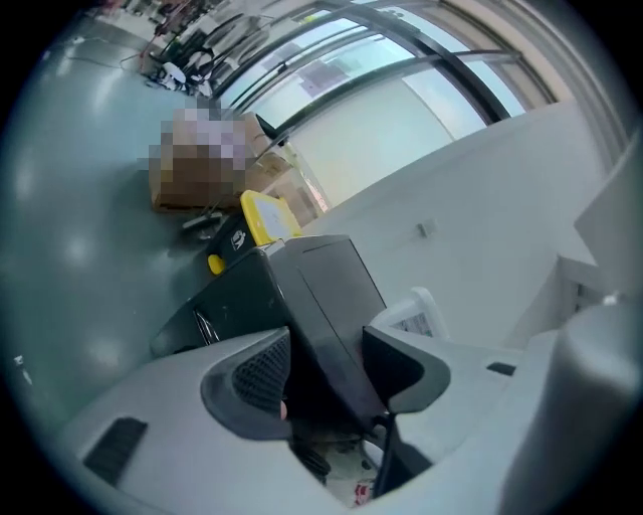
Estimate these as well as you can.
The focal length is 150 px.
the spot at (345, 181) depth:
1122 millimeters
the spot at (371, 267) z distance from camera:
879 millimeters
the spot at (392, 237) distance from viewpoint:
822 millimeters
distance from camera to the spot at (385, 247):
841 millimeters
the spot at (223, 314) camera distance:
113 millimeters
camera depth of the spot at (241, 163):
750 millimeters
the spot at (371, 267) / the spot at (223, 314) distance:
852 millimeters
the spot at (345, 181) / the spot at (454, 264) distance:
963 millimeters
